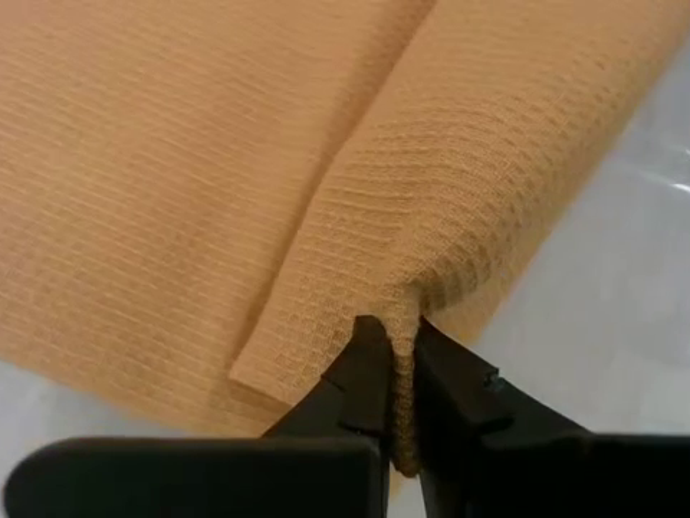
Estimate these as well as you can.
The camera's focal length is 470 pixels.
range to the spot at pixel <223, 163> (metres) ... 0.139
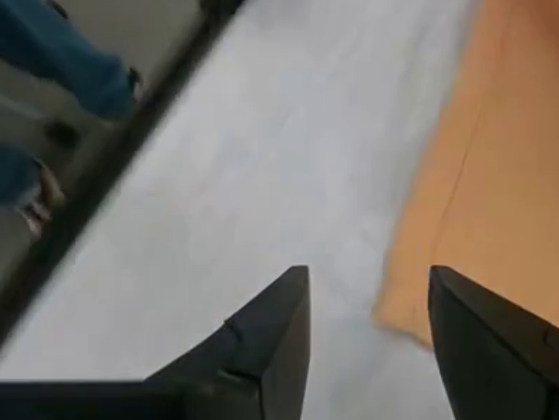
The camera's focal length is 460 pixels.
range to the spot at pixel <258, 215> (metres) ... 0.179
